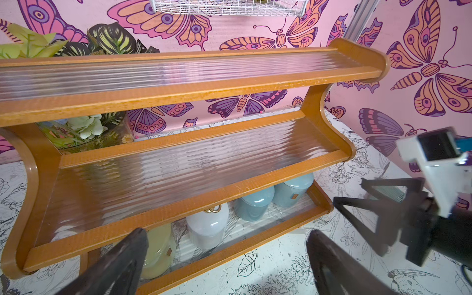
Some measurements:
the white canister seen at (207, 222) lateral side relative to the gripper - left
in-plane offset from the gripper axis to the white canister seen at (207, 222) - 1.3 inches to the left and 5.5 inches down
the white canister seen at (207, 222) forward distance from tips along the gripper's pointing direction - 4.9 inches
